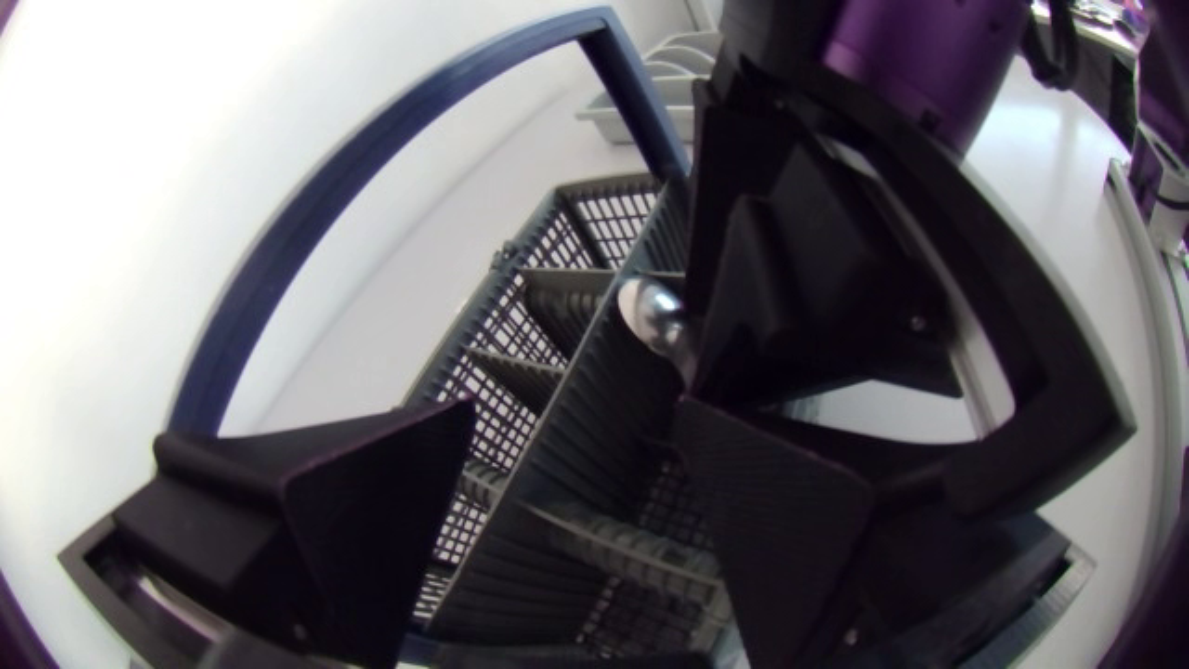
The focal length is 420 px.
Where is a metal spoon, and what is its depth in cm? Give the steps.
Pixel: (651, 307)
Endpoints: (646, 345), (682, 308)
Span in pixels = sqrt((682 - 646)^2 + (345 - 308)^2) = 52 px
Actual span: about 1.8 cm
Depth = focal length * actual span / span in pixels = 420 * 1.8 / 52 = 14.5 cm
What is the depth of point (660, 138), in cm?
16.4
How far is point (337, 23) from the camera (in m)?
0.46
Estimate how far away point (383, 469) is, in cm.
6.3
